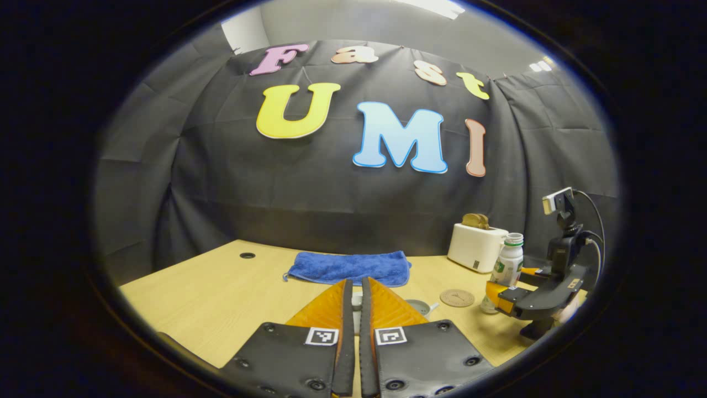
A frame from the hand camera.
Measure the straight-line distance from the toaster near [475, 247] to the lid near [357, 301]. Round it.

~56 cm

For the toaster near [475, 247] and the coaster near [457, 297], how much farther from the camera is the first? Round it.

~16 cm

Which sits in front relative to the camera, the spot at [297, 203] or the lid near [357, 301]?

the lid near [357, 301]

